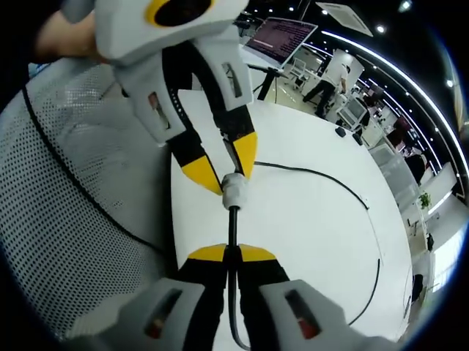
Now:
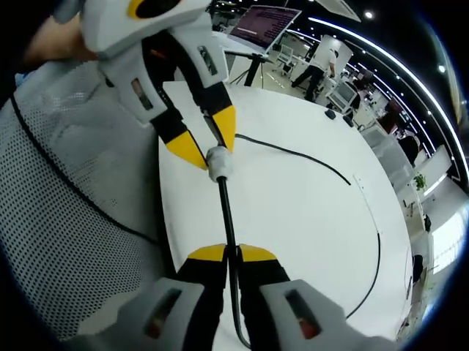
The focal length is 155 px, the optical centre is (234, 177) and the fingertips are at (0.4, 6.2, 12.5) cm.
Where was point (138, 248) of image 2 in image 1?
[141, 253]
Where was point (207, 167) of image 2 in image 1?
[222, 192]
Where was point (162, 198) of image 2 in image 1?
[172, 210]
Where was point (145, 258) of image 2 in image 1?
[148, 264]
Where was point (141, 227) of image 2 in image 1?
[147, 233]
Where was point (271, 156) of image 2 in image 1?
[285, 174]
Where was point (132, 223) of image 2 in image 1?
[138, 228]
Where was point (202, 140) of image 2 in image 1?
[218, 162]
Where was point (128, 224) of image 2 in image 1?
[134, 230]
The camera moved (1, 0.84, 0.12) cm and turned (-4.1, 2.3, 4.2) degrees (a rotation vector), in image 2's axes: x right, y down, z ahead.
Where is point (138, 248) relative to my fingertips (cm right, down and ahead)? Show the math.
Match in image 1: (141, 253)
Lens distortion: too large to triangulate
Estimated depth ≈ 14.5 cm
Right of the camera ≈ -11.5 cm
Down from the camera ≈ 8.6 cm
From the fingertips = (right, down, depth) − fingertips = (-11.5, 8.6, 14.5) − (0.4, 6.2, 12.5) = (-11.9, 2.4, 2.0) cm
Would closing now pinch that exact spot? no
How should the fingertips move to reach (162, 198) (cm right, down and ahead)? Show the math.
Match in image 1: (172, 210)
Lens distortion: small
With the camera's turn undone = (172, 210) rotated by (4.1, -2.3, -4.2) degrees = (168, 204)
Shift in x = 168 − 162 = 6 px, too small to triangulate
Estimated depth ≈ 21.4 cm
Right of the camera ≈ -10.8 cm
Down from the camera ≈ 3.2 cm
From the fingertips = (right, down, depth) − fingertips = (-10.8, 3.2, 21.4) − (0.4, 6.2, 12.5) = (-11.2, -3.0, 8.9) cm
Would closing now pinch that exact spot? no
